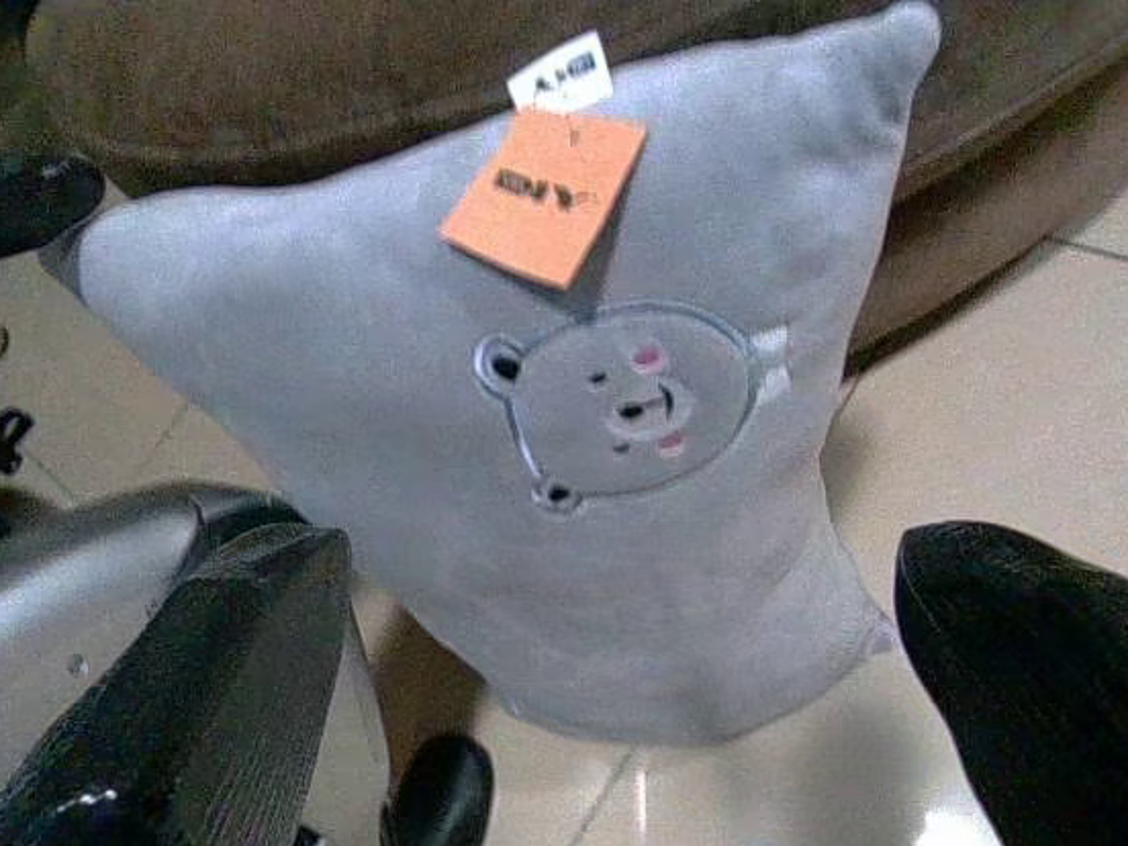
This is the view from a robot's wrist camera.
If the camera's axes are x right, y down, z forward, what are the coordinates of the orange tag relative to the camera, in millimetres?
(-6, -72, 220)

